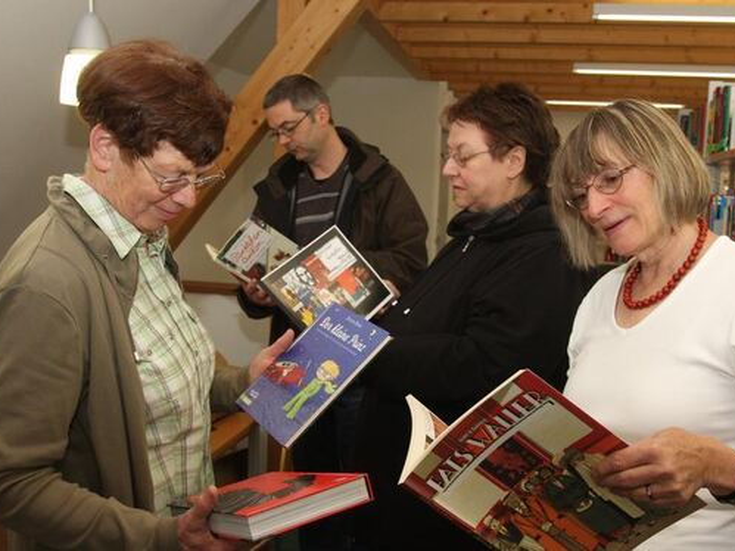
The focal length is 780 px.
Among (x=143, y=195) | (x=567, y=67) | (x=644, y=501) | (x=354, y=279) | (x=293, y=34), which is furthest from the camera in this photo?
(x=567, y=67)

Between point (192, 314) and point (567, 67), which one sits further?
point (567, 67)

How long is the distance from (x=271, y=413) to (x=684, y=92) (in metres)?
7.68

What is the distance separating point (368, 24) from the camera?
232 inches

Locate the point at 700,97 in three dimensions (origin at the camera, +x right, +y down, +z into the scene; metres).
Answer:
(3.58, -1.91, 8.25)

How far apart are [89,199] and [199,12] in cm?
270

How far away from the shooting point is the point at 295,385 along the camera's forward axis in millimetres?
1631

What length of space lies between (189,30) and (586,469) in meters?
3.22

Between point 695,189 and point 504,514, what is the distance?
618mm

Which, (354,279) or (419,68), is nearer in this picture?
(354,279)

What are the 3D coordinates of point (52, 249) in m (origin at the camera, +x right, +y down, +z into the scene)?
(-0.46, -0.04, 1.16)

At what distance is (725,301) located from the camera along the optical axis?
1182 millimetres

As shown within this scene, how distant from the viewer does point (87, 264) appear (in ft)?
3.91

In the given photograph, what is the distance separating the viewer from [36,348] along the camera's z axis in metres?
1.11

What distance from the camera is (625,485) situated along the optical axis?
99cm

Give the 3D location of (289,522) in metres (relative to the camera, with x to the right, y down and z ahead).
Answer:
(-0.12, 0.37, 1.17)

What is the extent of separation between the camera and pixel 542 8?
17.8 feet

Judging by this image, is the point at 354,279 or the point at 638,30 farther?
the point at 638,30

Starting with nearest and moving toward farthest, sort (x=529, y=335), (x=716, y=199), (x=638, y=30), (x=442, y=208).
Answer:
(x=529, y=335)
(x=716, y=199)
(x=638, y=30)
(x=442, y=208)

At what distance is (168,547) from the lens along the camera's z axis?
3.87 feet

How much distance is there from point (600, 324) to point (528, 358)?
34 centimetres

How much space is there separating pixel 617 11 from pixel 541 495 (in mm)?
4542

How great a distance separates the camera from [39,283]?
1118 millimetres
